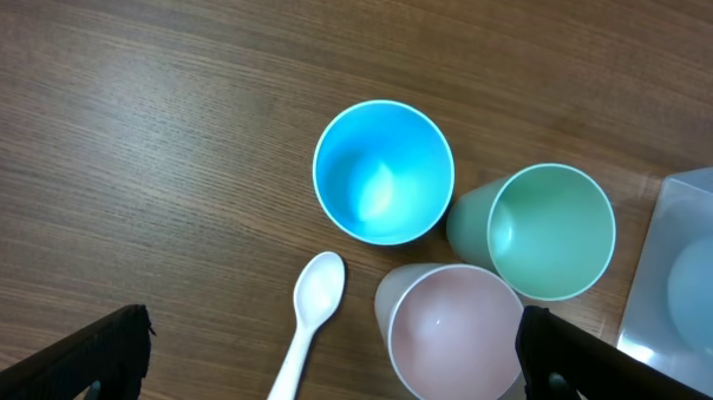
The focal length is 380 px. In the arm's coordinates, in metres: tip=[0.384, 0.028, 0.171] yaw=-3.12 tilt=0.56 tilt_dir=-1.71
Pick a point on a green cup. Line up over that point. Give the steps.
Green cup: pixel (532, 222)
Where the gripper would land: (309, 260)
Gap right in the picture ≈ 0.159 m
Gap up in the picture ≈ 0.028 m
Picture right, in the arm's axes = (cos(yaw), sin(yaw)) = (cos(-3.12), sin(-3.12)) = (-1.000, -0.022)
Picture up, in the arm's axes = (-sin(yaw), cos(yaw)) = (0.022, -1.000)
Move = gap right × picture right + gap up × picture up = 0.159 × (-1.000, -0.022) + 0.028 × (0.022, -1.000) = (-0.158, -0.031) m
Goal = tip + move = (0.384, 0.028) + (-0.158, -0.031) = (0.226, -0.003) m
Distance to move = √((-0.158)² + (-0.031)²) = 0.161 m
Lined up before moving (within 0.02 m)? 0.161 ≥ 0.02, so no
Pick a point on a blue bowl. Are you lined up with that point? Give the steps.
Blue bowl: pixel (384, 158)
Where the gripper would land: (309, 260)
Gap right in the picture ≈ 0.053 m
Gap up in the picture ≈ 0.073 m
Picture right, in the arm's axes = (cos(yaw), sin(yaw)) = (cos(-3.12), sin(-3.12)) = (-1.000, -0.022)
Picture up, in the arm's axes = (-sin(yaw), cos(yaw)) = (0.022, -1.000)
Move = gap right × picture right + gap up × picture up = 0.053 × (-1.000, -0.022) + 0.073 × (0.022, -1.000) = (-0.051, -0.074) m
Goal = tip + move = (0.384, 0.028) + (-0.051, -0.074) = (0.333, -0.046) m
Distance to move = √((-0.051)² + (-0.074)²) = 0.090 m
Lined up (within 0.02 m)? 0.090 ≥ 0.02, so no
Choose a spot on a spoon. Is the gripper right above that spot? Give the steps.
Spoon: pixel (318, 292)
Where the gripper would land: (309, 260)
Gap right in the picture ≈ 0.007 m
Gap up in the picture ≈ -0.022 m
Picture right, in the arm's axes = (cos(yaw), sin(yaw)) = (cos(-3.12), sin(-3.12)) = (-1.000, -0.022)
Picture up, in the arm's axes = (-sin(yaw), cos(yaw)) = (0.022, -1.000)
Move = gap right × picture right + gap up × picture up = 0.007 × (-1.000, -0.022) + (-0.022) × (0.022, -1.000) = (-0.007, 0.022) m
Goal = tip + move = (0.384, 0.028) + (-0.007, 0.022) = (0.377, 0.050) m
Distance to move = √((-0.007)² + 0.022²) = 0.023 m
Lined up (within 0.02 m)? 0.023 ≥ 0.02, so no
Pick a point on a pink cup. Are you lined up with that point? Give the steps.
Pink cup: pixel (449, 307)
Where the gripper would land: (309, 260)
Gap right in the picture ≈ 0.092 m
Gap up in the picture ≈ -0.029 m
Picture right, in the arm's axes = (cos(yaw), sin(yaw)) = (cos(-3.12), sin(-3.12)) = (-1.000, -0.022)
Picture up, in the arm's axes = (-sin(yaw), cos(yaw)) = (0.022, -1.000)
Move = gap right × picture right + gap up × picture up = 0.092 × (-1.000, -0.022) + (-0.029) × (0.022, -1.000) = (-0.093, 0.027) m
Goal = tip + move = (0.384, 0.028) + (-0.093, 0.027) = (0.291, 0.055) m
Distance to move = √((-0.093)² + 0.027²) = 0.097 m
Lined up (within 0.02 m)? 0.097 ≥ 0.02, so no
